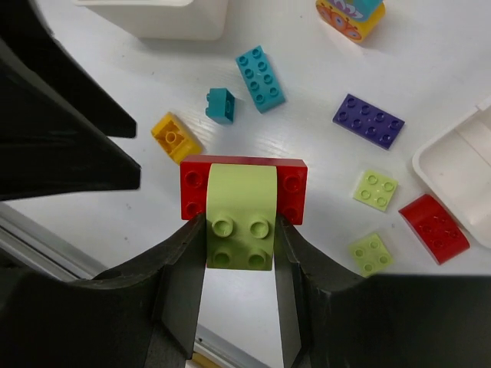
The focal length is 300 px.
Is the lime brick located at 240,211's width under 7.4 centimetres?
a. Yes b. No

a

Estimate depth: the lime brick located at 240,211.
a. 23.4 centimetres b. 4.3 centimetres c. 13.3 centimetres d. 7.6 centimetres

c

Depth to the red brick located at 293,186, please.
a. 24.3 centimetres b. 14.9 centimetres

b

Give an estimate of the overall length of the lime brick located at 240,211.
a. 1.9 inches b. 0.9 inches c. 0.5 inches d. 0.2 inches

a

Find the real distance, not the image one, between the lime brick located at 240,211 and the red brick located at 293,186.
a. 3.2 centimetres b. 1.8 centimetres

a

